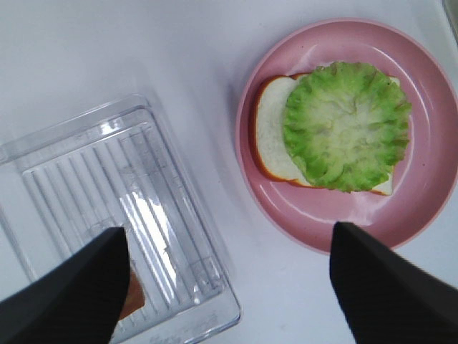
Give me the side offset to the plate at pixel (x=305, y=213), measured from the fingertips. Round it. Right by 8 centimeters
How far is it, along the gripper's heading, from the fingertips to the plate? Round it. 19 centimeters
